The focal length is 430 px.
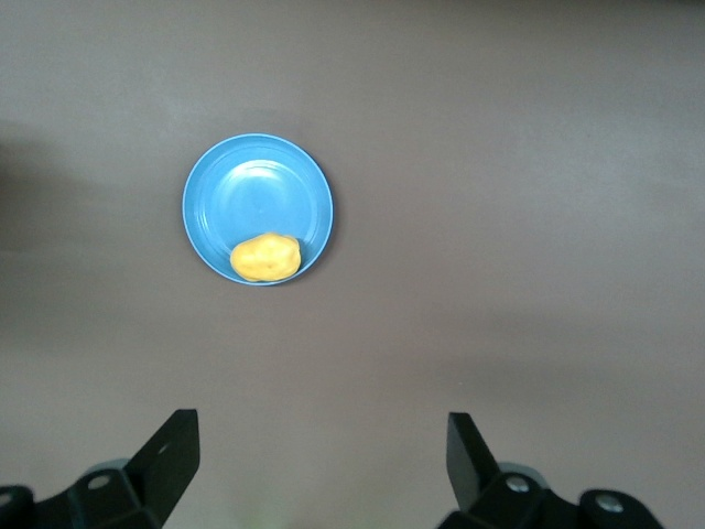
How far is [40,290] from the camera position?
601mm

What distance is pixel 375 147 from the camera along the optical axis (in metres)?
0.57

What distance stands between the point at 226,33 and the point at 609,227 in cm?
57.8

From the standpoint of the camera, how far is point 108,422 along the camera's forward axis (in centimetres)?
62.9

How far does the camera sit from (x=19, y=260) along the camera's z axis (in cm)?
59.5

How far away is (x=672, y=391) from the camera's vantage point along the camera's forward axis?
61.8 cm

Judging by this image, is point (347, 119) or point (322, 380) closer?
point (347, 119)

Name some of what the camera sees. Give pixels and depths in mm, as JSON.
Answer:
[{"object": "plate", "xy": [255, 186], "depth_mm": 577}, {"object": "potato", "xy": [264, 257], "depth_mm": 543}]

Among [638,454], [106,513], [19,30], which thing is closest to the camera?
[106,513]

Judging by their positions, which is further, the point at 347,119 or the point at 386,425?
the point at 386,425

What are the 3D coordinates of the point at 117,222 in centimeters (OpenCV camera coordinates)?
(-33.0, -6.1, 58.7)

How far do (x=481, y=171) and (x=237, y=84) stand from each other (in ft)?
1.14

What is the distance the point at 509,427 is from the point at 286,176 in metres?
0.48

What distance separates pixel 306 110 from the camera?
56.5 cm

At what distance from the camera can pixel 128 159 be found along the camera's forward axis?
57.5 centimetres

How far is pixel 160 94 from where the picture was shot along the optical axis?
56.2 cm

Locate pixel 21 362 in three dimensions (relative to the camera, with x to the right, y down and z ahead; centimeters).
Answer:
(-48.7, 14.0, 61.6)

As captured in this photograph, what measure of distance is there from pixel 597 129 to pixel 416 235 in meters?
0.28
